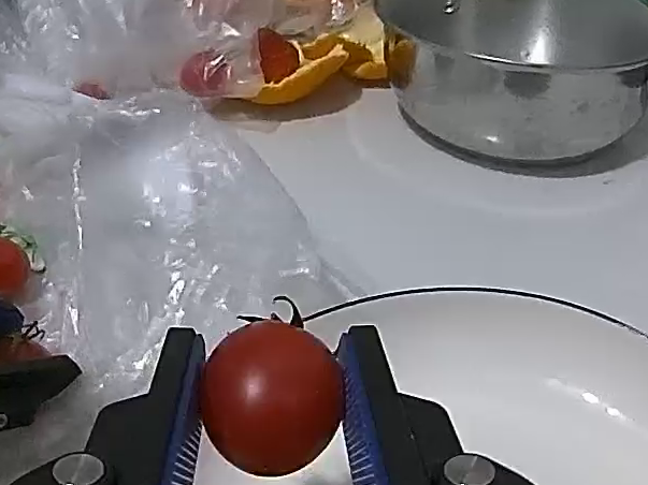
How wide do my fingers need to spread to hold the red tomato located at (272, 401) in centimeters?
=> Approximately 2.6 cm
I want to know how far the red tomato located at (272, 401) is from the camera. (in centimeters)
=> Approximately 10.4 cm
